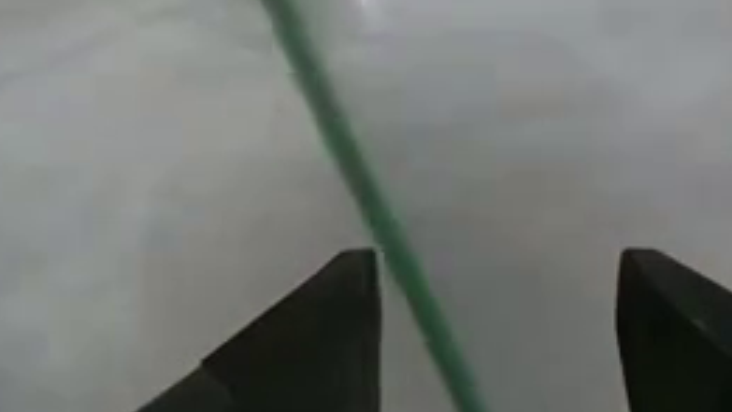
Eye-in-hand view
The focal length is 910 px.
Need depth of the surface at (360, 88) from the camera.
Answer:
15.6 centimeters
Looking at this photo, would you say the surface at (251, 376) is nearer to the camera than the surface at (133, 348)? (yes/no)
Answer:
yes
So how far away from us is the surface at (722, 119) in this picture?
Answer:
15.3 centimeters
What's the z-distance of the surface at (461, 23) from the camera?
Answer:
15.3 centimeters
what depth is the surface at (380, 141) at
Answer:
15.7 centimeters
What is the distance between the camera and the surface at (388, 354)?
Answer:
16.2 centimeters
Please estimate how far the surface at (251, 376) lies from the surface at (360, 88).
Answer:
8.8 centimeters
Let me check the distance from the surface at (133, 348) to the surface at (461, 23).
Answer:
8.0 centimeters
